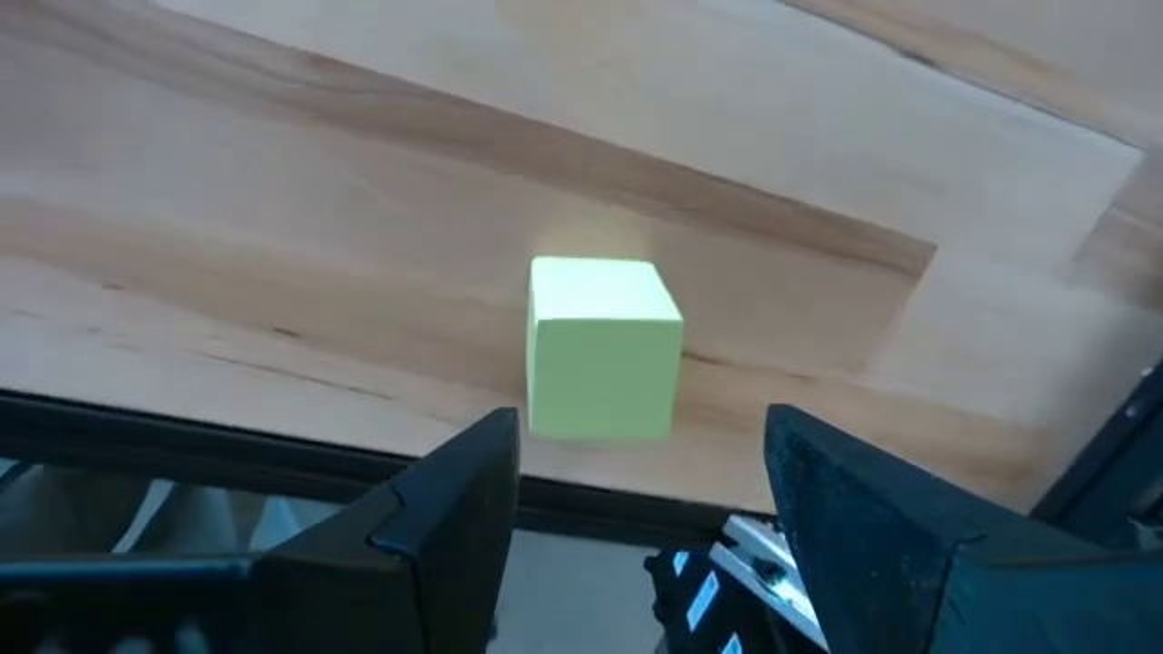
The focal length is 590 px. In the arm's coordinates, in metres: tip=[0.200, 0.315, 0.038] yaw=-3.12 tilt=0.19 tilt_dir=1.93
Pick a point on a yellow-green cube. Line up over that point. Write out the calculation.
Yellow-green cube: pixel (604, 347)
Spot straight below the gripper: (637, 384)
Gap right in the image ≈ -0.007 m
Gap up in the image ≈ 0.008 m
Image right, in the arm's axes = (cos(yaw), sin(yaw)) = (cos(-3.12), sin(-3.12)) = (-1.000, -0.022)
Image up, in the arm's axes = (-sin(yaw), cos(yaw)) = (0.022, -1.000)
Move = gap right × image right + gap up × image up = -0.007 × (-1.000, -0.022) + 0.008 × (0.022, -1.000) = (0.007, -0.008) m
Goal = tip + move = (0.200, 0.315) + (0.007, -0.008) = (0.207, 0.307) m
Length of the move = √(0.007² + (-0.008)²) = 0.011 m
Lined up before the move (within 0.02 m)? 0.011 < 0.02, so yes
